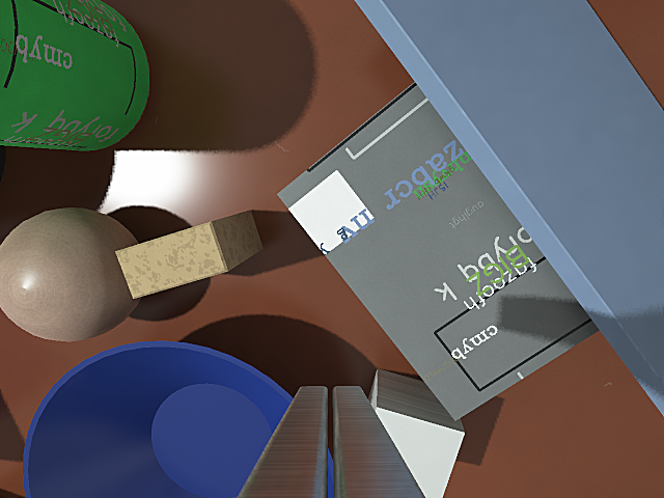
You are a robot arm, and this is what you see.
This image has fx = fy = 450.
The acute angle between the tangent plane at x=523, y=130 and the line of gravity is 56 deg.
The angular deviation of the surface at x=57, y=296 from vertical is 67 deg.
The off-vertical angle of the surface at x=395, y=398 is 0 deg.
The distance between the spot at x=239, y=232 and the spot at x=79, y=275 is 2.4 inches.
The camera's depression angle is 78 deg.
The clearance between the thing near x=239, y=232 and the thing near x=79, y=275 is 0.3 inches.
